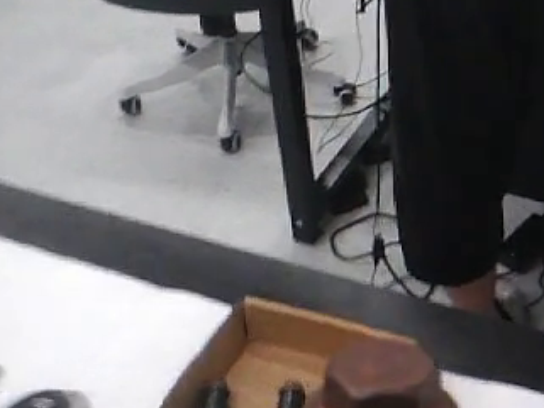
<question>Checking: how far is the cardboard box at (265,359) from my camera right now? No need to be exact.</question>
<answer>68cm</answer>
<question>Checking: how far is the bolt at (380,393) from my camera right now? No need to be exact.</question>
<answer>10cm</answer>
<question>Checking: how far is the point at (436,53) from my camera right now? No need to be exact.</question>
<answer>101cm</answer>
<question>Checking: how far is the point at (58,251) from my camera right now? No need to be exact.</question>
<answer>83cm</answer>
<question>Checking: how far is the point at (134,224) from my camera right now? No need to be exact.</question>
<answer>84cm</answer>
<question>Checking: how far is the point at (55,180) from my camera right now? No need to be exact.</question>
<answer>220cm</answer>
